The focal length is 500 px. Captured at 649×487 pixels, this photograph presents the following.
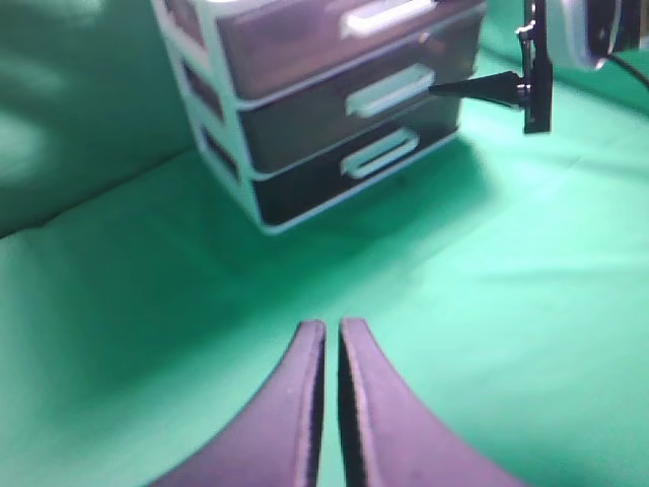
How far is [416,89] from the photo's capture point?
0.58 m

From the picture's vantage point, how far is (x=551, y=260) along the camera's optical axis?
579 mm

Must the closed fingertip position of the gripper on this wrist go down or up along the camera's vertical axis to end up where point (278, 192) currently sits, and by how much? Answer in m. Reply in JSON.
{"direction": "up", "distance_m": 0.074}

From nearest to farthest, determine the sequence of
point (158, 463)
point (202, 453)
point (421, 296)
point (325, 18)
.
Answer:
point (202, 453), point (158, 463), point (325, 18), point (421, 296)

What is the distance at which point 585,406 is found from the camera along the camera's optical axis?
0.46m

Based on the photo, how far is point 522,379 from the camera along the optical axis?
0.48 m

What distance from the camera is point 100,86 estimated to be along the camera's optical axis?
659 millimetres

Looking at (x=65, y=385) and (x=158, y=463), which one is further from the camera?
(x=65, y=385)

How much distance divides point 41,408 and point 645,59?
33.88 inches

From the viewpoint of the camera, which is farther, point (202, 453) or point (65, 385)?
point (65, 385)

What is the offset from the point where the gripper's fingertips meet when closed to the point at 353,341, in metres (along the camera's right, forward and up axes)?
(0.004, -0.016, 0.008)

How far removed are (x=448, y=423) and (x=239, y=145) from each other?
35.7 cm

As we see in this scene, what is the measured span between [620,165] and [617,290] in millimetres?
214

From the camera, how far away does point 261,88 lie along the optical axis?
0.51 meters

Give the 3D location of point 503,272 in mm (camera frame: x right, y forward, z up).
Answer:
(205, 573, -52)

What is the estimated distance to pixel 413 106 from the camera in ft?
2.12

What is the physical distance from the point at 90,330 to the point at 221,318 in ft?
0.49

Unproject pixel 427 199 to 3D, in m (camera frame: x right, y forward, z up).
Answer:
(0.138, 0.667, 0.037)

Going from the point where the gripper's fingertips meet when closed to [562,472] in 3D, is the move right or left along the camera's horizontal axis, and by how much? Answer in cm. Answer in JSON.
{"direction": "right", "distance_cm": 19.8}

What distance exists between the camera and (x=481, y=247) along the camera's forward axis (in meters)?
0.60

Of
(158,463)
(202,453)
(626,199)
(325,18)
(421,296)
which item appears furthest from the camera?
(626,199)

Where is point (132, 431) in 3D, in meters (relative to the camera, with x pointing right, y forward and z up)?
(-0.184, 0.482, -0.196)

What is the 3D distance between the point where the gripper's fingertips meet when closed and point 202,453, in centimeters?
5.5

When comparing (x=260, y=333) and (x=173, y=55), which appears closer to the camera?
(x=260, y=333)

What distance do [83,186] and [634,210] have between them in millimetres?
730

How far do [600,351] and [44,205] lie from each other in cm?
70.7

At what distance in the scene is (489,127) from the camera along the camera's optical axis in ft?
2.50
